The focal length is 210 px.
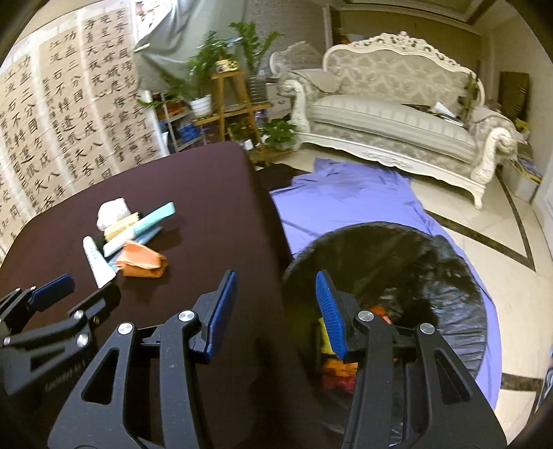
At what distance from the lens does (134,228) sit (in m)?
0.18

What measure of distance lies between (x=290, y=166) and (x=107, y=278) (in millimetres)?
1505

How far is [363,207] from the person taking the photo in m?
1.14

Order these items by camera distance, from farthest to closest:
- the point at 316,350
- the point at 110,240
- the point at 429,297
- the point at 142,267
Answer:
the point at 316,350 → the point at 429,297 → the point at 110,240 → the point at 142,267

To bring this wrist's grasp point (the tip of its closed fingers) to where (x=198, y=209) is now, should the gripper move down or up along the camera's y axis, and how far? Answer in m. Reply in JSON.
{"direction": "up", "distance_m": 0.053}

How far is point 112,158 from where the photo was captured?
2.922 feet

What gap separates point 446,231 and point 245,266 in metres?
1.25

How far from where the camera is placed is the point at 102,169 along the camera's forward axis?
859mm

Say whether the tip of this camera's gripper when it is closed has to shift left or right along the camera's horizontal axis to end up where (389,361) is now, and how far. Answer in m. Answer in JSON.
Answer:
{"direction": "right", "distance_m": 0.035}

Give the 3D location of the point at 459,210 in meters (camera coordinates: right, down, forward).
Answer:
(1.209, -0.091, 1.040)

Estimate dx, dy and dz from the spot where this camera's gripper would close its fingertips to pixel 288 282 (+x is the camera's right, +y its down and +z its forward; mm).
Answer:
(11, 28, 101)

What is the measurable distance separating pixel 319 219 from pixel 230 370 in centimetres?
103.5

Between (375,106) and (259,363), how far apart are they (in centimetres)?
157.2

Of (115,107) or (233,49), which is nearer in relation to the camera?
(115,107)

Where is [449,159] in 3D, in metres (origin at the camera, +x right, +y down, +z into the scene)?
(1.132, -0.426, 1.026)

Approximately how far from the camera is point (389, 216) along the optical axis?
106.6 centimetres

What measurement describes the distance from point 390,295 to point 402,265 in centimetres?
6.6

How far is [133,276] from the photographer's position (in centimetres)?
16.1

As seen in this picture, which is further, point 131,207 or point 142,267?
point 131,207

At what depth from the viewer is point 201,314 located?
0.08 m

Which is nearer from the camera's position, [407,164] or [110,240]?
[110,240]

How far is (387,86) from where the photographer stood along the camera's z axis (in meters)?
1.43

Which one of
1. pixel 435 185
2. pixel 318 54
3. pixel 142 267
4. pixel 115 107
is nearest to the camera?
pixel 142 267

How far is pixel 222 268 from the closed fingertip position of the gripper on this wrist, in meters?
0.06

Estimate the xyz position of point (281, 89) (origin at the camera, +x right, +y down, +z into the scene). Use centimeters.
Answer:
(3.4, -109.3, 149.5)

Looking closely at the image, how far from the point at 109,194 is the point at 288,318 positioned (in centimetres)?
38.1

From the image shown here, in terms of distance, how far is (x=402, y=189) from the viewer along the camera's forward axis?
1221mm
